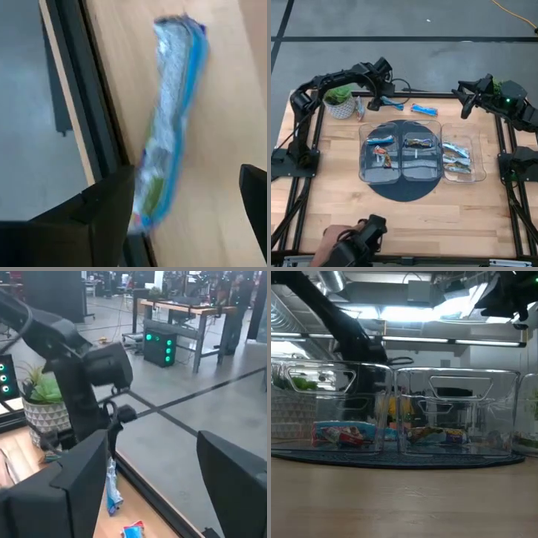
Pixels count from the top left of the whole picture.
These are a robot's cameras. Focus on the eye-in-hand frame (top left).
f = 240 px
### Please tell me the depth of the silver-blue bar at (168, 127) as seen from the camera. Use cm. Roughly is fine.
Roughly 14 cm.

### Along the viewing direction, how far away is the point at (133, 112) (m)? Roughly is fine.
0.17 m.

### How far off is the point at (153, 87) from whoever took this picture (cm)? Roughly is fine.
I'd estimate 17 cm.

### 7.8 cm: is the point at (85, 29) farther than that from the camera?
yep

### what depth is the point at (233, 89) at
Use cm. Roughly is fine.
That's 15 cm.

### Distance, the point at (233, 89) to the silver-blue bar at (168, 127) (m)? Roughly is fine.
They're about 0.05 m apart.

